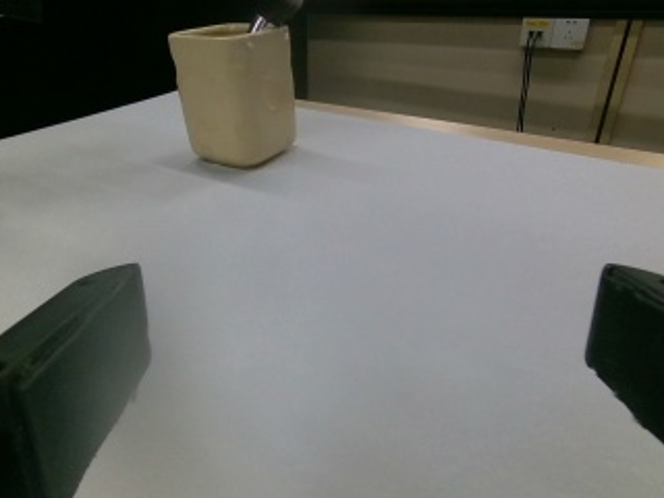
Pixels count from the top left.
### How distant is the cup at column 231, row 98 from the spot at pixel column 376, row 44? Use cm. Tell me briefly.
About 134.2 centimeters apart.

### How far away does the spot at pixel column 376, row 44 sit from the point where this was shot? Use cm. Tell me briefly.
154.6 centimeters or so.

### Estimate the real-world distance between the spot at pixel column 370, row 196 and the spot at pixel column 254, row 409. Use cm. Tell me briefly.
About 20.0 centimeters, straight-line.

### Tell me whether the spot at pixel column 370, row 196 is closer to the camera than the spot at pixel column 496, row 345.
no

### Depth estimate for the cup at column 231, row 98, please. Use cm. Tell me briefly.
Looks like 35.9 centimeters.

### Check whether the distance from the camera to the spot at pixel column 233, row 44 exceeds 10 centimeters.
yes

